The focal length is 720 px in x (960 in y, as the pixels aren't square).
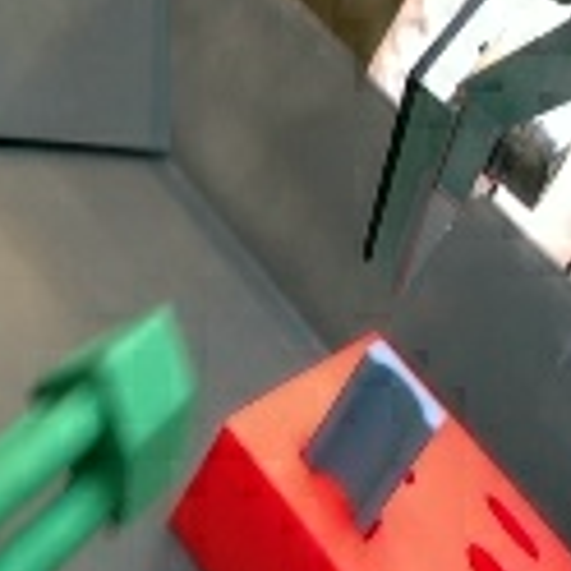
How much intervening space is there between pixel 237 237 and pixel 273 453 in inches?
11.80

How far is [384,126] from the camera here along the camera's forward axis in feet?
1.912

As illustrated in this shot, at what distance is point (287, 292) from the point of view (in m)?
0.596

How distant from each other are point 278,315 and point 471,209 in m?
0.158

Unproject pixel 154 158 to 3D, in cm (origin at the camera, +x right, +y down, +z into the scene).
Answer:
(-11.4, -8.2, 61.0)

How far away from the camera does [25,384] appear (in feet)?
1.063

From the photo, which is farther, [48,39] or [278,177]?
[278,177]

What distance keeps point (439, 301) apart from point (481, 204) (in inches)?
2.47

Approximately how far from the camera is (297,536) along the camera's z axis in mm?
308

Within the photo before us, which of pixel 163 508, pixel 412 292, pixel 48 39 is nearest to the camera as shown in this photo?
pixel 163 508

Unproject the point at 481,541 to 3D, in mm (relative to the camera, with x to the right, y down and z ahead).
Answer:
(103, 102, 410)

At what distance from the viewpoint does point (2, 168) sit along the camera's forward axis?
430 millimetres

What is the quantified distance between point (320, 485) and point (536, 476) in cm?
26.9

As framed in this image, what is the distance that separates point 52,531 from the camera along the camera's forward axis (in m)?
0.180

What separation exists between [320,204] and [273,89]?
0.086m

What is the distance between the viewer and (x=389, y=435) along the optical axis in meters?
0.336

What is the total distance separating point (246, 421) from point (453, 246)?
28.6 centimetres

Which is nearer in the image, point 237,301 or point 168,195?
point 237,301

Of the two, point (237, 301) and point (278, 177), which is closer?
point (237, 301)

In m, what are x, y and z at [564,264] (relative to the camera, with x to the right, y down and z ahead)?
(0.219, -0.014, 0.602)

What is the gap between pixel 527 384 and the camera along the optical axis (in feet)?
1.807

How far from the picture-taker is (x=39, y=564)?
0.176 metres

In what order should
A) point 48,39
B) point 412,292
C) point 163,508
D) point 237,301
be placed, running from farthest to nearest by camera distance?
point 412,292
point 237,301
point 48,39
point 163,508
